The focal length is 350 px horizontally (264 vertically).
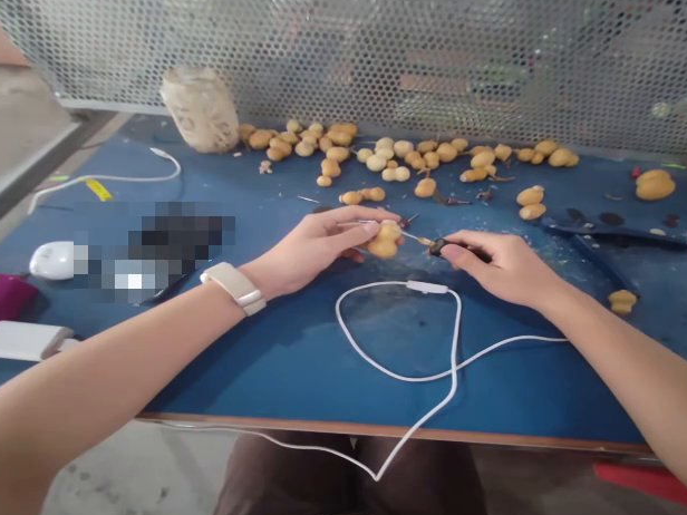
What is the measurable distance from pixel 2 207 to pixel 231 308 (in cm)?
44.4

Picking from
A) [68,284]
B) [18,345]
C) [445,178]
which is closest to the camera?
[18,345]

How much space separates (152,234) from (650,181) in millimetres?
683

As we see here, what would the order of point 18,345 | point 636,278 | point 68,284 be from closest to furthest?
point 18,345
point 68,284
point 636,278

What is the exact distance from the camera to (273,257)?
320 mm

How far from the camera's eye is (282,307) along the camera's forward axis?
0.353 meters

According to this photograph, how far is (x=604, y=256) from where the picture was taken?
433 millimetres

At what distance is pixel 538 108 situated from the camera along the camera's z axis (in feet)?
1.968

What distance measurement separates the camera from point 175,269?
384mm

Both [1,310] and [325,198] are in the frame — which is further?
[325,198]

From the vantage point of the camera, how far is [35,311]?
34.5 centimetres

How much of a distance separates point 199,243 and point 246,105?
1.144 feet

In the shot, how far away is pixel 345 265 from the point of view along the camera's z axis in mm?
397

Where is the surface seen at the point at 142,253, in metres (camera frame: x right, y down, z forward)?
(-0.227, -0.003, 0.402)

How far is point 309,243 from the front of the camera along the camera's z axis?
32.7 cm

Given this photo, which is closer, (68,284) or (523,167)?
(68,284)

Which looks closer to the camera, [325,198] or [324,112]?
[325,198]

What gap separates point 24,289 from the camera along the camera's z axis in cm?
33.9

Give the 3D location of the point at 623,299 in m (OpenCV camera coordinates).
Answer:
(0.305, 0.061, 0.365)

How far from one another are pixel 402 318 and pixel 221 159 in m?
0.415

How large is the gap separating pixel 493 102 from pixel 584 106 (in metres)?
0.151

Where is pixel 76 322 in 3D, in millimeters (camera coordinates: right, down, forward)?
(-260, 85, 336)

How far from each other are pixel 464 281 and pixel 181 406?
0.324 meters
